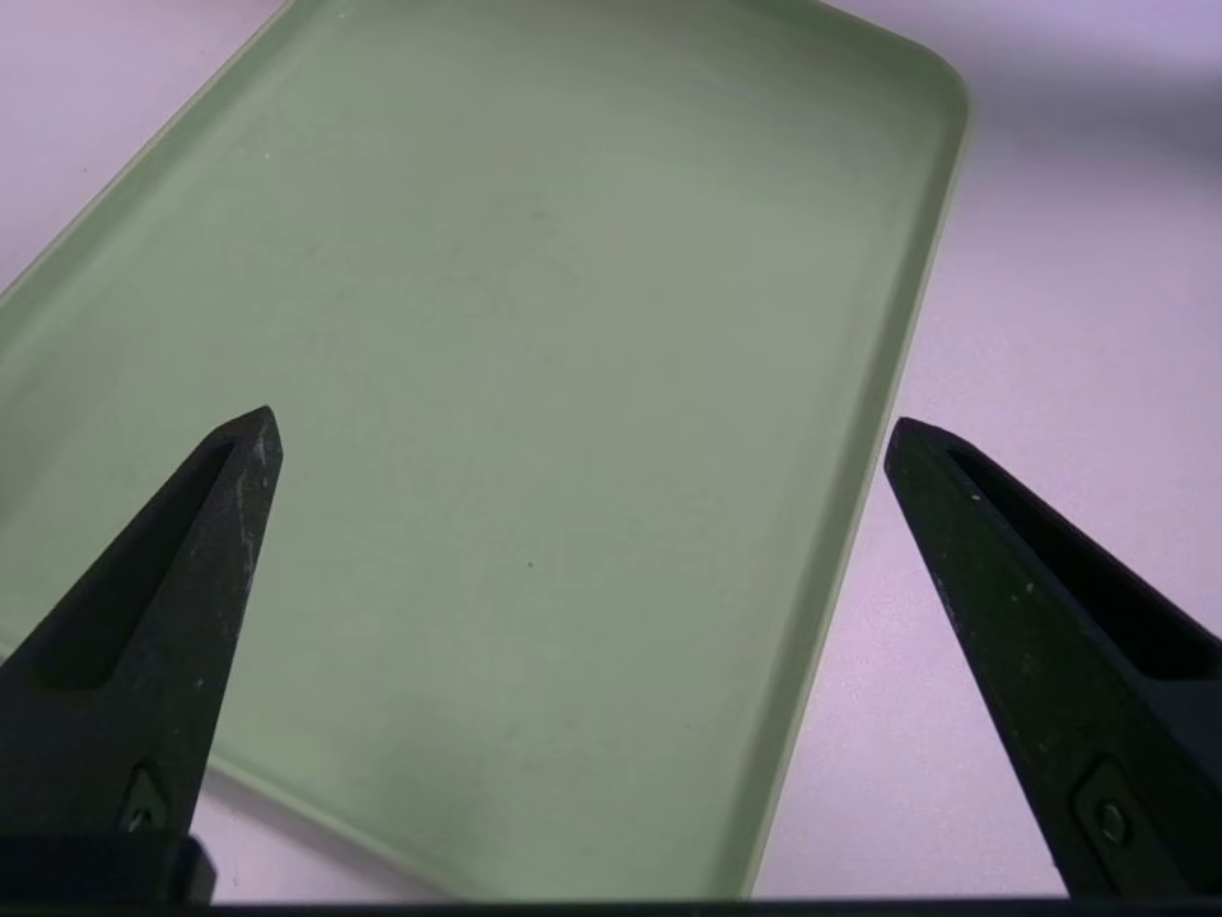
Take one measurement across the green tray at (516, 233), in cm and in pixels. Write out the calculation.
Physical size: about 28.0 cm
Edges: (27, 271), (857, 512)
Apparent size = sqrt((857 - 27)^2 + (512 - 271)^2) = 864 px
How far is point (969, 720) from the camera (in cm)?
24.6
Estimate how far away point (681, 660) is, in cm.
24.2
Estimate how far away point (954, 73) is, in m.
0.36
